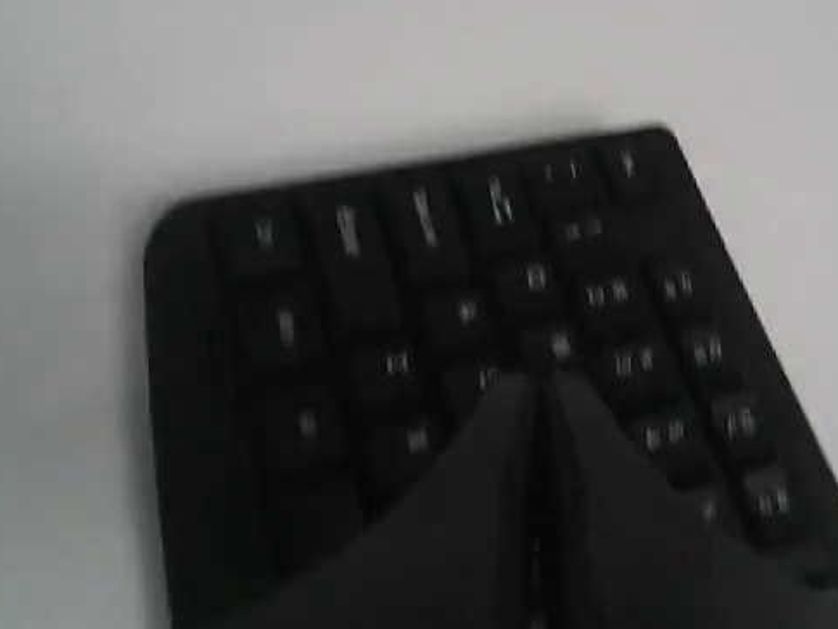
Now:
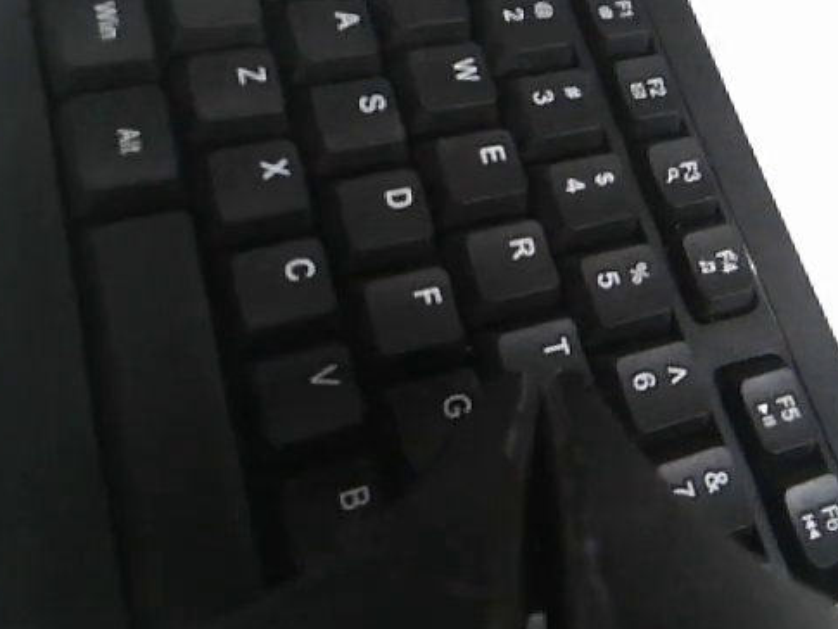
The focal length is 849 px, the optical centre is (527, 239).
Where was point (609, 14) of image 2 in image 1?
[672, 288]
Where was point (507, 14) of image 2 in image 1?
[590, 295]
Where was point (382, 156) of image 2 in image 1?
hidden
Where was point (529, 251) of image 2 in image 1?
hidden
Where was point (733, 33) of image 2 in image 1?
[772, 275]
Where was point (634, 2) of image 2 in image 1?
[692, 275]
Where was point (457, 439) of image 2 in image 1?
on the gripper
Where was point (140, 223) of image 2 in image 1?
[321, 500]
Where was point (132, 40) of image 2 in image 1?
[305, 343]
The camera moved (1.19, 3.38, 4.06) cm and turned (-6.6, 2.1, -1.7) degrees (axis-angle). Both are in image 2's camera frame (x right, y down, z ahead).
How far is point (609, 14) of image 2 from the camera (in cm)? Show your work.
In image 1: (672, 288)
Lens distortion: small
Without the rotation = (672, 288) rotated by (6.6, -2.1, 1.7) degrees = (640, 194)
Shift in y = 194 - 14 = 180 px
Pixels from centre = 194 - 239 = -45 px
Depth = (focal length × move down - pixels from centre × move ahead) / shift = (849 × 3.38 - (-45) × 4.06) / 180 = (2869.62 - (-182.7)) / 180 = 3052.32 / 180 = 17.0 cm
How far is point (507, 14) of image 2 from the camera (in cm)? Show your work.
In image 1: (590, 295)
Lens distortion: small
Without the rotation = (590, 295) rotated by (6.6, -2.1, 1.7) degrees = (558, 198)
Shift in y = 198 - 14 = 184 px
Pixels from centre = 198 - 239 = -41 px
Depth = (focal length × move down - pixels from centre × move ahead) / shift = (849 × 3.38 - (-41) × 4.06) / 184 = (2869.62 - (-166.46)) / 184 = 3036.08 / 184 = 16.5 cm
